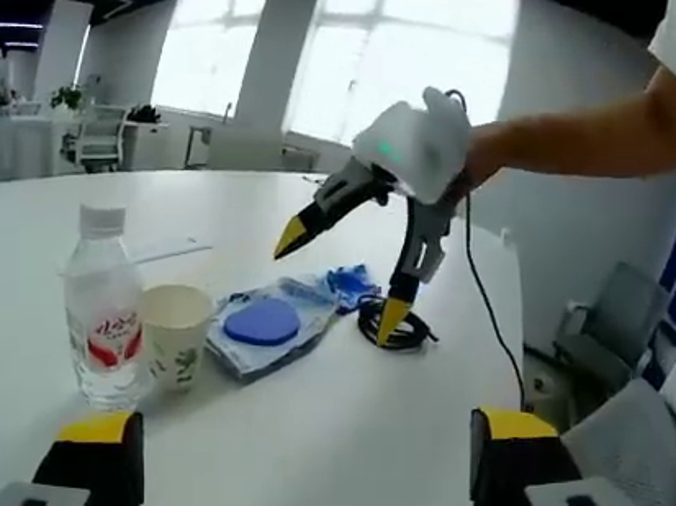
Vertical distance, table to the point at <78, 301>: 0.112 metres
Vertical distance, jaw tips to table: 0.149 metres
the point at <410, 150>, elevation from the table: 0.246 metres
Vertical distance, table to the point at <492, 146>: 0.277 metres
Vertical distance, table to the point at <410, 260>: 0.163 metres
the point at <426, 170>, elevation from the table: 0.236 metres
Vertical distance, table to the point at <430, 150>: 0.250 metres
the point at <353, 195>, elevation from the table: 0.195 metres
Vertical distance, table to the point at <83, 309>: 0.107 metres
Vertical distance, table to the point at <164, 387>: 0.000 metres
